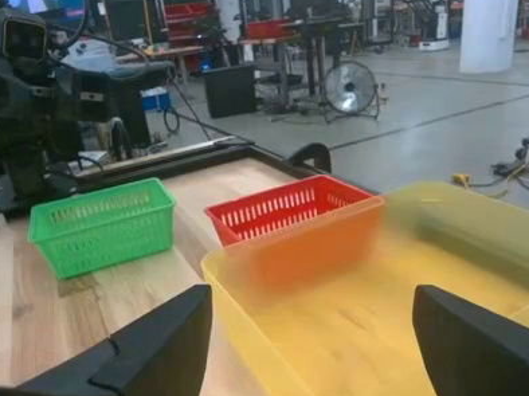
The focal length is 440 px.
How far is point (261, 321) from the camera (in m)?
0.37
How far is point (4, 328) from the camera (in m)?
0.40
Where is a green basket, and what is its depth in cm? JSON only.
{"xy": [100, 228], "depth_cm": 46.0}
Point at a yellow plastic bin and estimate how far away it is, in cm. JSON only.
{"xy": [322, 341], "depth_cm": 33.9}
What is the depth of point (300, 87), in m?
5.13
